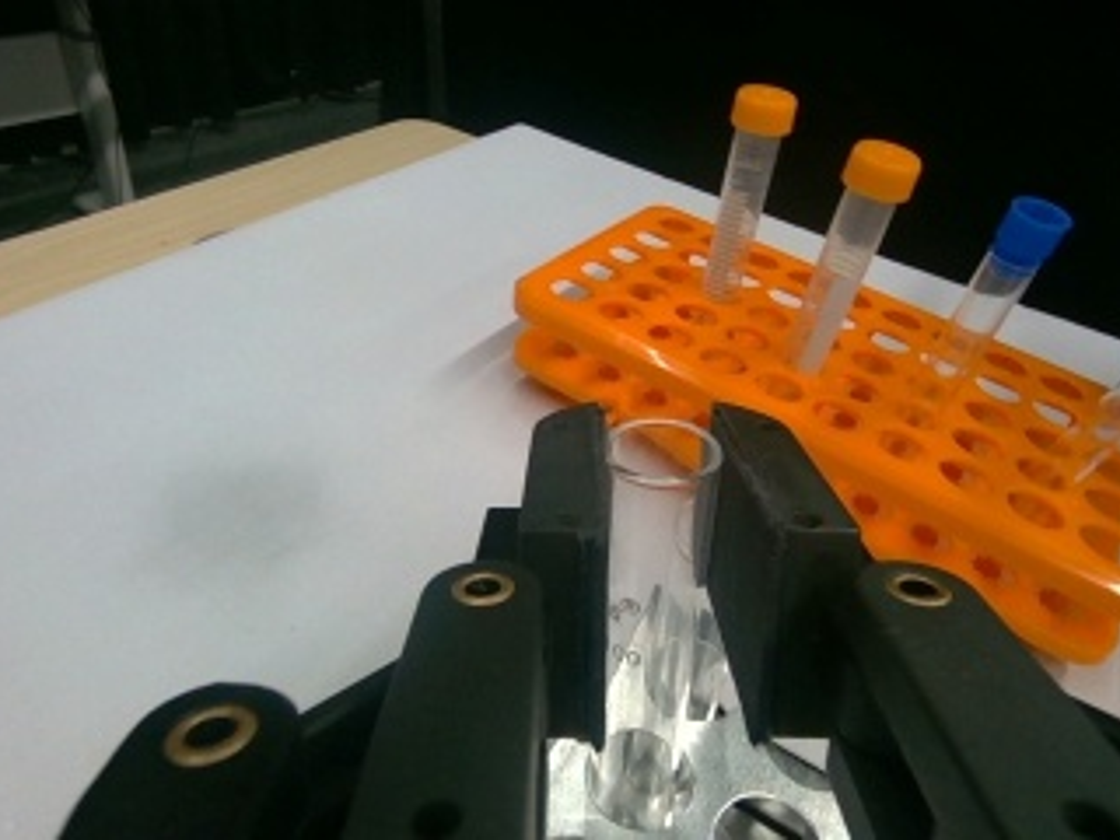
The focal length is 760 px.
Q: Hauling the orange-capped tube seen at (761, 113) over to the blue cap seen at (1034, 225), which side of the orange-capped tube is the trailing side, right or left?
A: left
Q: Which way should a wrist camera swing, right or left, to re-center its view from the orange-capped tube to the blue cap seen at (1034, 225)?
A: right
